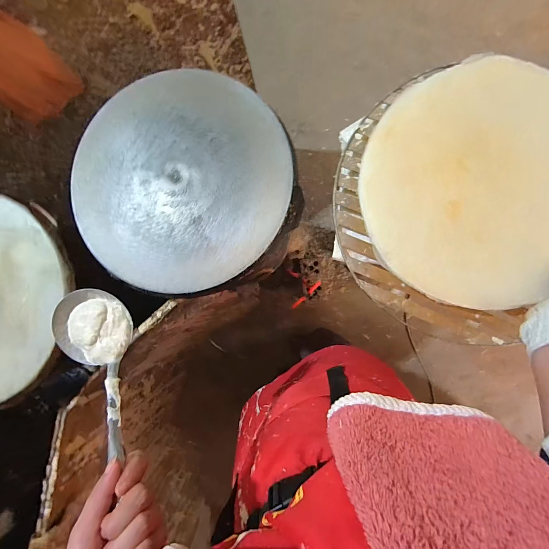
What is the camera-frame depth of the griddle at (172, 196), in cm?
51.1
